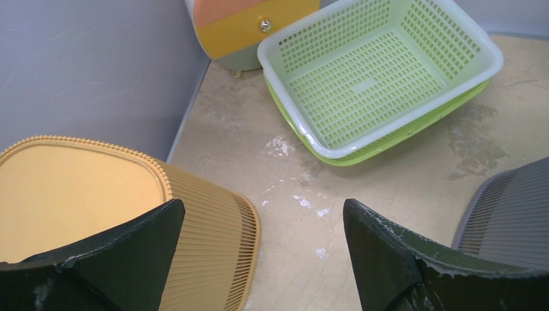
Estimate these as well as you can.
I need the actual distance from the spot at (x=119, y=168) to the spot at (x=173, y=128), not the on-screen one. In mm, please. No need to be exact. Write numbers in words. three hundred seventy-nine millimetres
Checking: how far is the spot at (x=65, y=173) from my camera right now (mm)? No need to be exact. Write numbers in words. two hundred forty-eight millimetres
Need to know the nearer one: the spot at (x=164, y=269) or the spot at (x=173, y=128). the spot at (x=164, y=269)
Need depth of the spot at (x=313, y=169) from the camera. In mm, please. No need to be exact. Write numbers in words. five hundred thirty-three millimetres
Tell me the distance from the viewpoint to the spot at (x=119, y=168). In mm, please. No need to be exact. Write numbers in words. two hundred forty-four millimetres
